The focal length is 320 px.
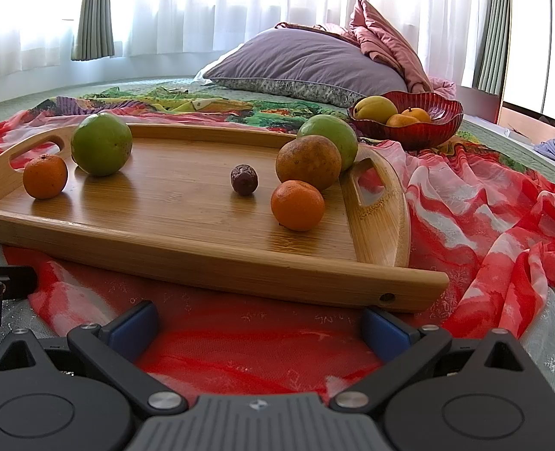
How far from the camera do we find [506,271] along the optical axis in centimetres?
17.8

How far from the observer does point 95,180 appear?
0.821ft

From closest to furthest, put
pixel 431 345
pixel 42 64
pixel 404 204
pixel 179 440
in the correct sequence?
1. pixel 179 440
2. pixel 431 345
3. pixel 404 204
4. pixel 42 64

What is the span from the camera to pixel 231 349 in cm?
12.9

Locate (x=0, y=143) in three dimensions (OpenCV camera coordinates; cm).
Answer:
(-43.4, -13.4, 35.2)

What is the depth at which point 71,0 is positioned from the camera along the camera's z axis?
1.161 meters

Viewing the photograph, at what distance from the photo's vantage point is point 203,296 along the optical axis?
0.156m

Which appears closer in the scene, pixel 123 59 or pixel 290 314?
pixel 290 314

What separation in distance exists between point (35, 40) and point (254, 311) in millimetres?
1706

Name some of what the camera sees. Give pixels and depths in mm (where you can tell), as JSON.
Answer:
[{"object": "green apple", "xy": [101, 143], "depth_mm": 234}, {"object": "date", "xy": [244, 179], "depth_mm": 240}, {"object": "small orange", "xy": [298, 205], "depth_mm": 197}, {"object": "wooden tray", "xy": [195, 258], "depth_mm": 149}, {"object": "red glass bowl", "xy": [442, 118]}]

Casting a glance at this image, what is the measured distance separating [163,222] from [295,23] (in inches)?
62.86

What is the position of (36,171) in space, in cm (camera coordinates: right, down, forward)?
(-18.9, -4.4, 19.8)

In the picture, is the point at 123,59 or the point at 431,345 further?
the point at 123,59

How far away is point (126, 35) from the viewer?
4.797 feet

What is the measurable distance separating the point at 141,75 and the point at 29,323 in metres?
1.862

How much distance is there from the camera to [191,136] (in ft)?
1.207

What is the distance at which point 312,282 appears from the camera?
0.149 metres

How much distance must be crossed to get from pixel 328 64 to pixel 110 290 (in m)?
0.915
